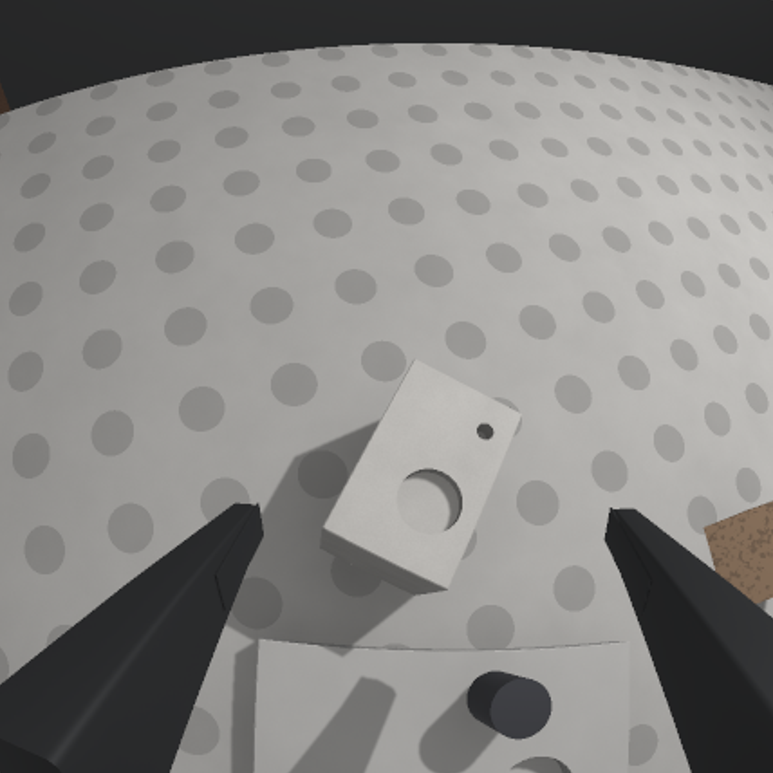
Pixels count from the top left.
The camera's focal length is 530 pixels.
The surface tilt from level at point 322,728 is 0°.
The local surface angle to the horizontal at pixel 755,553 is 39°.
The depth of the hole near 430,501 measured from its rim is 0.5 centimeters.
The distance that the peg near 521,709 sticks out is 3.4 centimeters.
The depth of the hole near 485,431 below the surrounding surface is 1.0 centimeters.
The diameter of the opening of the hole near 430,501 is 2.5 centimeters.
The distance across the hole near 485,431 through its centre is 0.7 centimeters.
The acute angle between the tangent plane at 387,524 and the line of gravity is 90°.
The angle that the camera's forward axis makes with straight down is 25°.
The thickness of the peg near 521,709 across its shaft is 2.6 centimeters.
